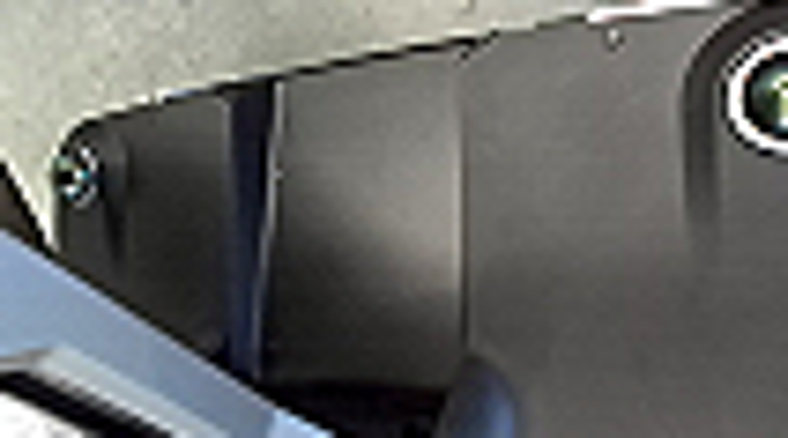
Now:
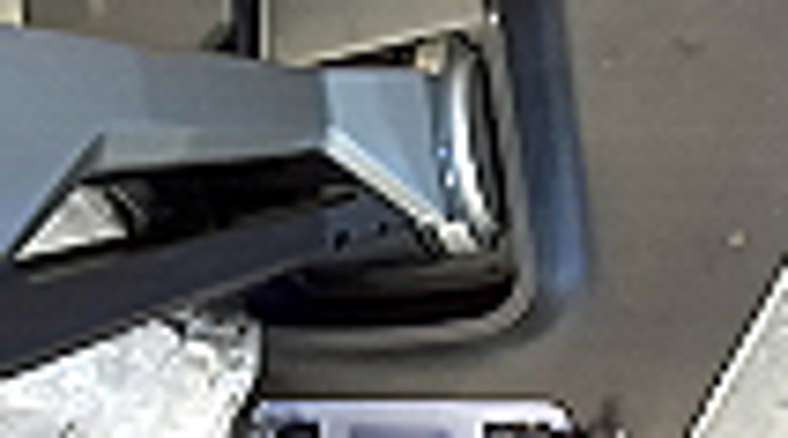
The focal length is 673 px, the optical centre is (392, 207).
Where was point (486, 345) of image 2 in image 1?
out of view
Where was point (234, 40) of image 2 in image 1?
[230, 337]
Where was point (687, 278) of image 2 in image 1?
out of view
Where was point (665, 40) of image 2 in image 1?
out of view
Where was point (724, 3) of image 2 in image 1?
out of view
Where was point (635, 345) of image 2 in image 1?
out of view
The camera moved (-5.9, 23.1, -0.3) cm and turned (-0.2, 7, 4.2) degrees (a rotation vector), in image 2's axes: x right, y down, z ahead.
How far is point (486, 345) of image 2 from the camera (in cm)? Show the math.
Same point in image 1: out of view, so can't triangulate
Depth ~ 38.1 cm
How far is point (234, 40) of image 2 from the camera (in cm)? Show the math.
Same point in image 1: (230, 337)
Lens distortion: small
With the camera's turn undone = (230, 337) rotated by (0.2, -7, -4.2) degrees = (151, 354)
Shift in y = 354 - 40 = 314 px
Pixels from centre = 354 - 207 = 147 px
Depth = (focal length * move down - pixels from centre * move ahead) / shift = (673 * 23.1 - 147 * (-0.3)) / 314 = (15546.3 - (-44.1)) / 314 = 15590.4 / 314 = 49.7 cm
